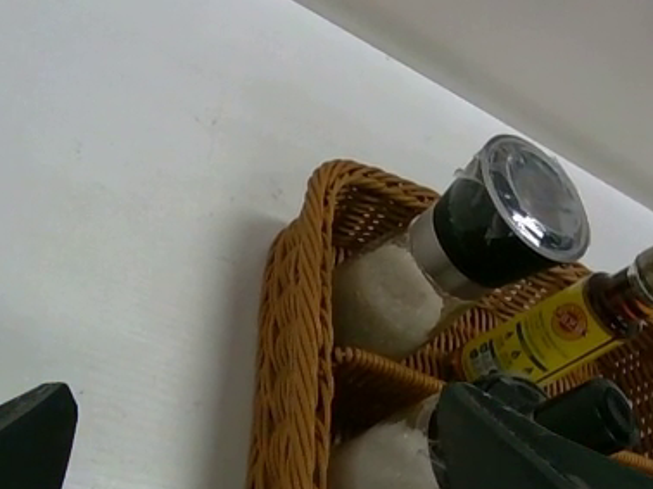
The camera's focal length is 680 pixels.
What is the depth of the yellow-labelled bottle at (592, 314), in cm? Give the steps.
Physical size ≈ 3.4 cm
Endpoints: (576, 284), (610, 346)
Size in pixels = √((610 - 576)² + (346 - 284)²) = 71 px
Distance = focal length × physical size / size in pixels = 680 × 3.4 / 71 = 32.6 cm
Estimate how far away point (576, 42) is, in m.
0.574
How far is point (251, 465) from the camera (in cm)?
30.9
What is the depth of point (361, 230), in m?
0.391
